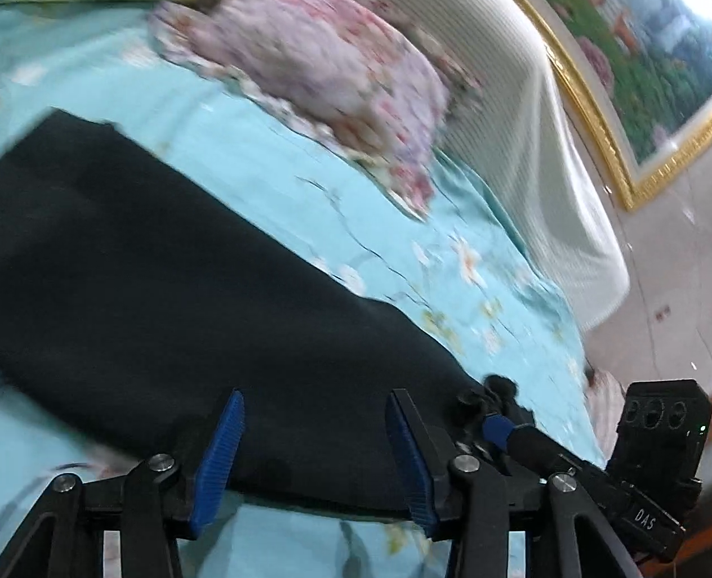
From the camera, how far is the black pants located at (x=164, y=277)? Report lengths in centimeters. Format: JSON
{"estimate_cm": 14.7}
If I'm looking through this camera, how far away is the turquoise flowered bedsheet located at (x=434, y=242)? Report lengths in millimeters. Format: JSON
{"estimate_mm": 508}
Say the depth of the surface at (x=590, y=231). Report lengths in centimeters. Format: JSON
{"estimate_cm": 77.9}
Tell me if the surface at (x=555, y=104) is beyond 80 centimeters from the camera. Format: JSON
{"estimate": false}
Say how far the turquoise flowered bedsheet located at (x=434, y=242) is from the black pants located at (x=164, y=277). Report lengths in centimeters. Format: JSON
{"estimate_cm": 42.1}
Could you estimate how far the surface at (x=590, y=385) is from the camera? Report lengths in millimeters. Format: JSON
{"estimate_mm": 1475}
